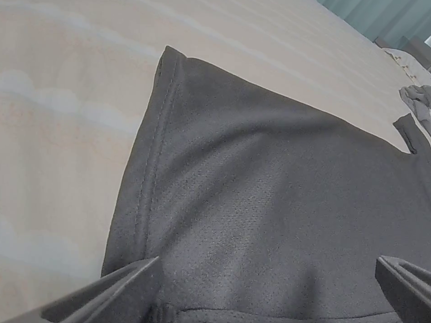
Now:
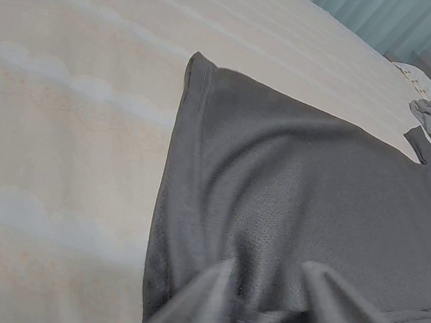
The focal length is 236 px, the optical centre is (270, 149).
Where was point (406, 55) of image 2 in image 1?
[396, 40]
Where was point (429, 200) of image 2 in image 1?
[418, 191]
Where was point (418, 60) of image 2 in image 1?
[408, 46]
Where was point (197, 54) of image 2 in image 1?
[167, 49]
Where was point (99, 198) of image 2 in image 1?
[64, 216]
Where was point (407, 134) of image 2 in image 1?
[396, 123]
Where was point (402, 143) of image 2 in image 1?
[390, 133]
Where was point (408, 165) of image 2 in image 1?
[396, 156]
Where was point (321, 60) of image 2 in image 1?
[304, 50]
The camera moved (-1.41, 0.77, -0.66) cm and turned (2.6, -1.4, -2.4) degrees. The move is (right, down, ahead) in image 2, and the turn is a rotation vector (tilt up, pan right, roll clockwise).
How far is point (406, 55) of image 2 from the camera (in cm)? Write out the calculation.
Match in image 1: (396, 40)
Lens distortion: too large to triangulate
Depth by eye ≈ 170.9 cm
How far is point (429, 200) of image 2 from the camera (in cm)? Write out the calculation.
Match in image 1: (418, 191)
Lens distortion: too large to triangulate
Depth by eye ≈ 27.8 cm
